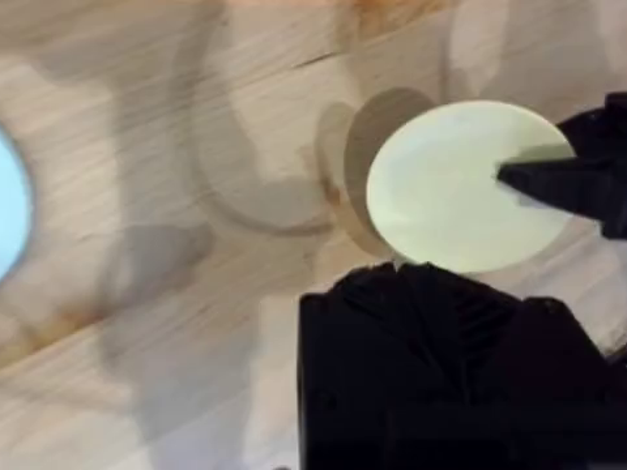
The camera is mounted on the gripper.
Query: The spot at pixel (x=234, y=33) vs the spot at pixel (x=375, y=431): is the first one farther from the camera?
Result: yes
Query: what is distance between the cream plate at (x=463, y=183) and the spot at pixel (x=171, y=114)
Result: about 164mm
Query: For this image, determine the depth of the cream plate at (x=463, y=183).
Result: about 270mm
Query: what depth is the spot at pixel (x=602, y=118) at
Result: about 276mm
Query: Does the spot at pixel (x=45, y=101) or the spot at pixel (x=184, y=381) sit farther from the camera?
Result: the spot at pixel (x=184, y=381)
